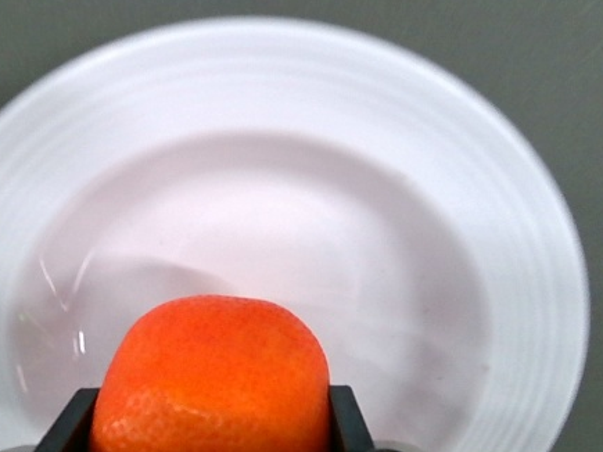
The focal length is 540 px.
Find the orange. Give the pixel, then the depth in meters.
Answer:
(212, 426), 0.123 meters

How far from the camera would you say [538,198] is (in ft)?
0.56

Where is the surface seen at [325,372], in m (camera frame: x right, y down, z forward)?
(0.006, 0.041, 0.151)

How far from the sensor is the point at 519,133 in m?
0.19

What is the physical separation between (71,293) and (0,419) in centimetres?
5.3

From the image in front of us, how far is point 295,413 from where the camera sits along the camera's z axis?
13.3cm

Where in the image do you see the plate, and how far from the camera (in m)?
[258, 155], 0.168 m

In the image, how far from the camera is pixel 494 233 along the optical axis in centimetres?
17.4

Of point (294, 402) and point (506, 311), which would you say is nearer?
point (294, 402)

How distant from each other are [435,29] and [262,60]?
0.06 metres

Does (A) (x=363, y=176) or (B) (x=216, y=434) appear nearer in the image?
(B) (x=216, y=434)

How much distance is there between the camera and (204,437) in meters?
0.12

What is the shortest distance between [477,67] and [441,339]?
94 millimetres

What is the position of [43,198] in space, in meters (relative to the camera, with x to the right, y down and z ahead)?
(-0.080, -0.008, 0.159)

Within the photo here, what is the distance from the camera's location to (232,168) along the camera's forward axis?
0.560 feet

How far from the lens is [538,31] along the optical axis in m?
0.18

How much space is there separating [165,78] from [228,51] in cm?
1.9

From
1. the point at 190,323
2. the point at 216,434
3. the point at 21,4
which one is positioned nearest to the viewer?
the point at 216,434

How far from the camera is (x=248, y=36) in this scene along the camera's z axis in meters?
0.15
